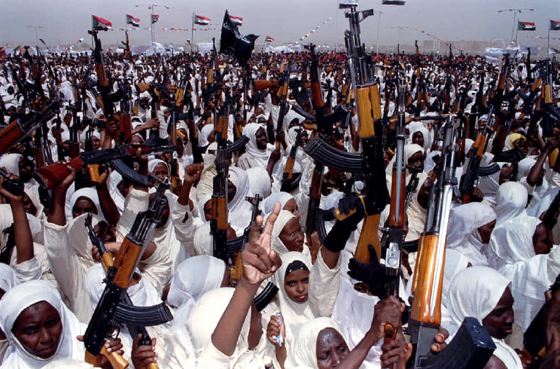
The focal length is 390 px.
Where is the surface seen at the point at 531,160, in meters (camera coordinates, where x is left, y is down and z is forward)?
(-4.45, -0.42, 6.82)

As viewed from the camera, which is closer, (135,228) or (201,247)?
(135,228)

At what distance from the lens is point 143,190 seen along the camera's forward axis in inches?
168

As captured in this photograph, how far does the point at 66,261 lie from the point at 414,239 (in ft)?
12.0

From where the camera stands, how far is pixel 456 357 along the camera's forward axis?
5.02ft

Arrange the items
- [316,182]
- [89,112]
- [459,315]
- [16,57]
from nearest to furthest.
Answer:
[459,315]
[316,182]
[89,112]
[16,57]

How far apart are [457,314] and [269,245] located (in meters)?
2.10

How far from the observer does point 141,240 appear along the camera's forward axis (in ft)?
7.83

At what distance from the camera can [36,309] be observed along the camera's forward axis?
99.7 inches

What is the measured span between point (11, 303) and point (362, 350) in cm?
224

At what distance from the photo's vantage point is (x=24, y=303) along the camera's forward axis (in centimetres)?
251

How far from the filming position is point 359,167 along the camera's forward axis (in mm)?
2576

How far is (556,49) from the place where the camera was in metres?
23.2

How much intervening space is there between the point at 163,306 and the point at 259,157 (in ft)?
17.0

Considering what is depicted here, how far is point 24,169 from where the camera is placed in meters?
5.43

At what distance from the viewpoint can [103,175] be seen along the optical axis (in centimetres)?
398

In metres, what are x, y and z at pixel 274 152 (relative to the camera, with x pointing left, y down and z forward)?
(0.11, -0.59, 7.21)

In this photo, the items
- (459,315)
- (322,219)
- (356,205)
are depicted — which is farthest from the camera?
(322,219)

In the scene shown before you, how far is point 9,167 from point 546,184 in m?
8.12

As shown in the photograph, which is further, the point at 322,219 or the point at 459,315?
the point at 322,219

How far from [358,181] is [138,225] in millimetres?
1521

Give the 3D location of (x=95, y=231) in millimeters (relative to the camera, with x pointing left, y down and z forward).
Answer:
(1759, 450, 3689)

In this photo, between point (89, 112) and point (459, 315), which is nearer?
point (459, 315)
